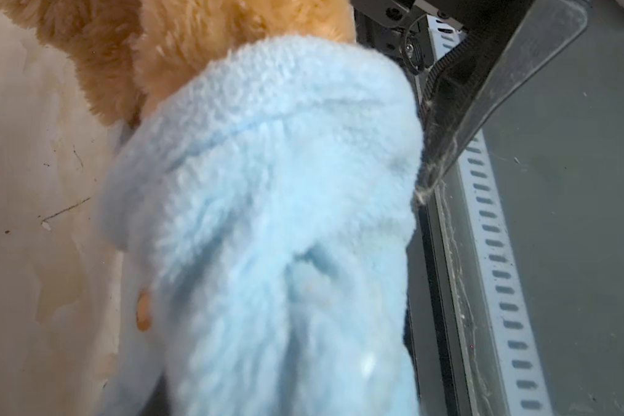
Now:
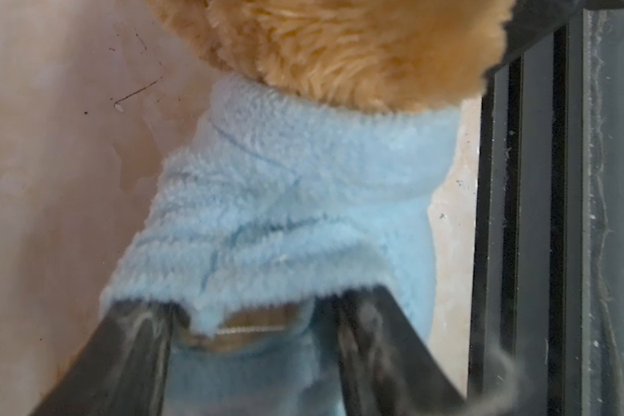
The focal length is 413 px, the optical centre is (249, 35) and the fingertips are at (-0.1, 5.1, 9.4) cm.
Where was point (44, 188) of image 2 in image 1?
out of view
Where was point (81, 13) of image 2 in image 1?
[19, 129]
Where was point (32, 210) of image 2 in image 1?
out of view
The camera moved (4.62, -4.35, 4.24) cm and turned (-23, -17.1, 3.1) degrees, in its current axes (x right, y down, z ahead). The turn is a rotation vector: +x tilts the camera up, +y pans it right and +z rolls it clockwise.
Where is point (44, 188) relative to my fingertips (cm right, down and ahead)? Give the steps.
Match in image 1: out of view, so can't triangulate
Depth ≈ 26.0 cm
Right of the camera ≈ -13.0 cm
Down from the camera ≈ 9.1 cm
Offset = (right, down, depth) - fingertips = (-13.0, 9.1, 26.0) - (-0.1, 5.1, 9.4) = (-12.9, 4.0, 16.6) cm
Between the fingers? no
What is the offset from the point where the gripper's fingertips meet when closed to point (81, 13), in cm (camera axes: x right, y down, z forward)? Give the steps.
Match in image 1: (19, 129)
Lens distortion: small
Corrected for the turn = (19, 129) rotated by (23, 17.1, -3.1) degrees = (164, -33)
Parallax in x = 164 - 81 = 83 px
Pixels from centre = 164 - 249 = -85 px
Depth = (focal length × move right - pixels from centre × move ahead) / parallax = (413 × 4.62 - (-85) × 4.24) / 83 = (1908.06 - (-360.4)) / 83 = 2268.46 / 83 = 27.3 cm
Right of the camera ≈ -11.1 cm
Down from the camera ≈ -1.3 cm
Offset = (right, down, depth) - fingertips = (-11.1, -1.3, 27.3) - (-0.1, 5.1, 9.4) = (-11.0, -6.4, 17.9) cm
Between the fingers? no
